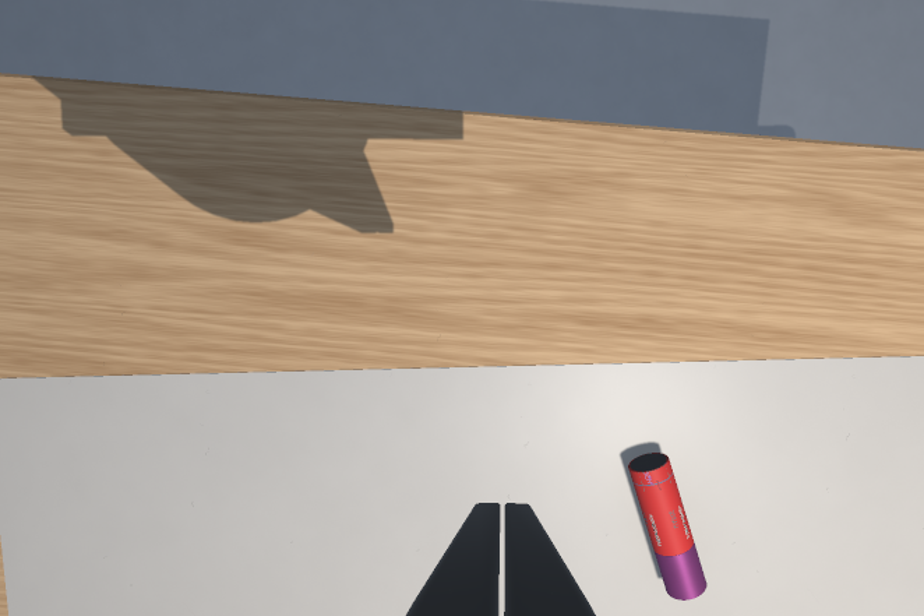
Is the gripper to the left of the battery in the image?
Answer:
Yes
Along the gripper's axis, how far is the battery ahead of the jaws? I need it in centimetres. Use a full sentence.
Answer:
To be level with the battery, the gripper must still advance 14.6 cm.
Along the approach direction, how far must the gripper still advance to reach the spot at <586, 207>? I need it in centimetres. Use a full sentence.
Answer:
The fingertips would draw level with the spot at <586, 207> after a forward move of 16.9 cm.
